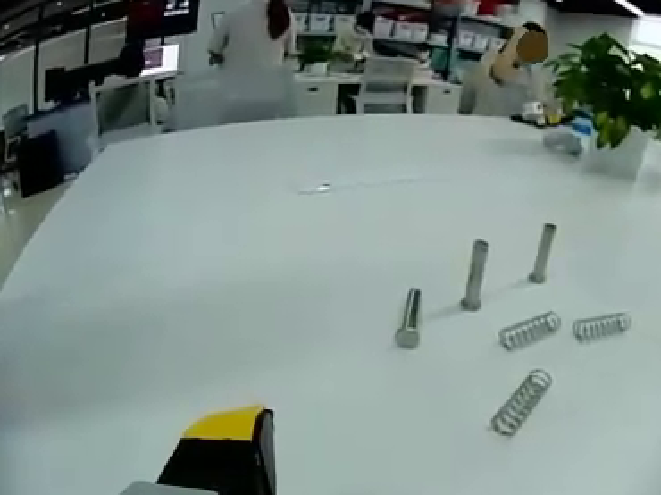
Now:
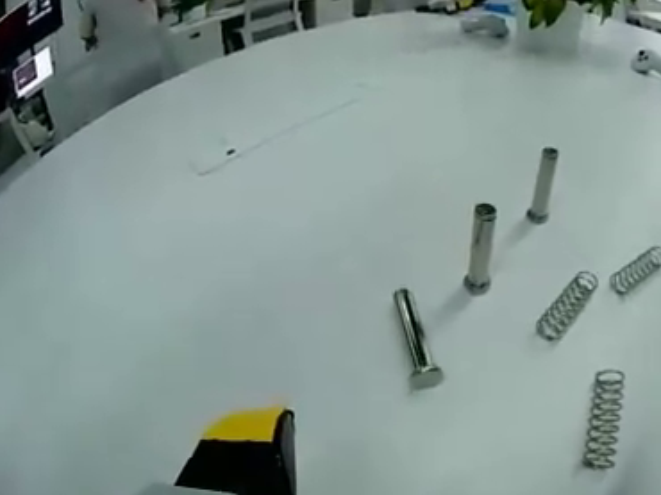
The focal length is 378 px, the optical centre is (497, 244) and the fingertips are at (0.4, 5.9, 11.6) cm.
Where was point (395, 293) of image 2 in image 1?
[411, 290]
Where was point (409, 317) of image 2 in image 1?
[413, 305]
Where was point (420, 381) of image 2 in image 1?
[402, 339]
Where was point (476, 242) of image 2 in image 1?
[473, 272]
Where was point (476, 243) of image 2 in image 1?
[473, 274]
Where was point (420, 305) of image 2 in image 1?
[423, 302]
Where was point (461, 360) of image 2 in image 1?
[438, 343]
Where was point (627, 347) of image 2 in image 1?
[567, 371]
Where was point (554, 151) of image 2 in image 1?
[554, 226]
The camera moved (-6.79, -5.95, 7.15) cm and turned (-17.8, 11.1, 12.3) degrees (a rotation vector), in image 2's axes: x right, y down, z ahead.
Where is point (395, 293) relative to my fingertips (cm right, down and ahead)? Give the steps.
In image 1: (411, 290)
Lens distortion: small
Corrected for the turn = (411, 290) rotated by (17.8, -11.1, -12.3) degrees = (329, 198)
Disparity in y = 198 - 293 = -95 px
Pixels from centre = 198 - 244 = -46 px
Depth = (focal length × move down - pixels from centre × move ahead) / disparity = (378 × (-5.95) - (-46) × 7.15) / (-95) = (-2249.1 - (-328.9)) / (-95) = -1920.2 / (-95) = 20.2 cm
Right of the camera ≈ -5.6 cm
Down from the camera ≈ 2.7 cm
Offset = (right, down, depth) - fingertips = (-5.6, 2.7, 20.2) - (0.4, 5.9, 11.6) = (-6.0, -3.2, 8.6) cm
Is that point where the fingertips would close? no
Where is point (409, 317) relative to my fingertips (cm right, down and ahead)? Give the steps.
In image 1: (413, 305)
Lens distortion: small
Corrected for the turn = (413, 305) rotated by (17.8, -11.1, -12.3) degrees = (336, 213)
Disparity in y = 213 - 317 = -104 px
Pixels from centre = 213 - 244 = -31 px
Depth = (focal length × move down - pixels from centre × move ahead) / disparity = (378 × (-5.95) - (-31) × 7.15) / (-104) = (-2249.1 - (-221.65)) / (-104) = -2027.45 / (-104) = 19.5 cm
Right of the camera ≈ -4.7 cm
Down from the camera ≈ 3.9 cm
Offset = (right, down, depth) - fingertips = (-4.7, 3.9, 19.5) - (0.4, 5.9, 11.6) = (-5.1, -2.0, 7.9) cm
Is that point where the fingertips would close? no
